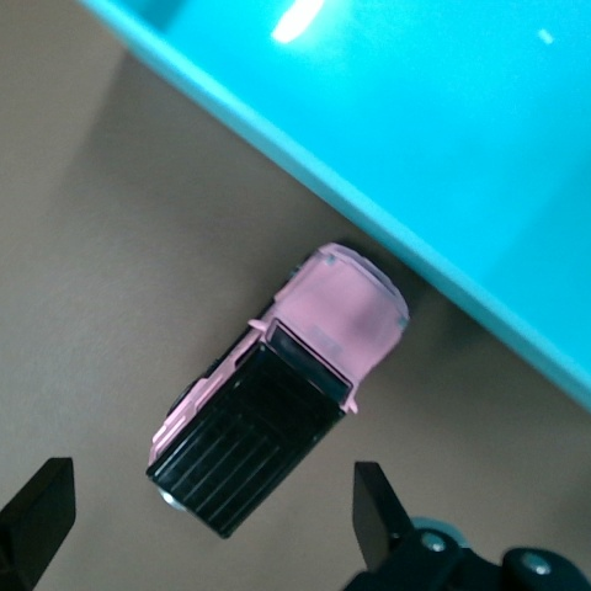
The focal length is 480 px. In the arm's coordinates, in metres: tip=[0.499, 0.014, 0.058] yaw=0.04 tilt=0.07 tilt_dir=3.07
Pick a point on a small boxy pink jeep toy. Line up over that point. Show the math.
Small boxy pink jeep toy: at (277, 399)
Spot straight below the gripper: (222, 451)
Error right in the picture: about 0.021 m
Error up in the picture: about 0.020 m
Picture right, in the arm's axes = (cos(yaw), sin(yaw)) = (cos(0.04), sin(0.04)) = (0.999, 0.040)
Picture up, in the arm's axes = (-sin(yaw), cos(yaw)) = (-0.040, 0.999)
Move = error right * picture right + error up * picture up = 0.021 * (0.999, 0.040) + 0.020 * (-0.040, 0.999) = (0.020, 0.021) m
Target = tip + move = (0.499, 0.014) + (0.020, 0.021) = (0.519, 0.035) m
Length of the move = sqrt(0.020^2 + 0.021^2) = 0.029 m
Lined up to begin with (within 0.02 m)? 0.029 >= 0.02, so no
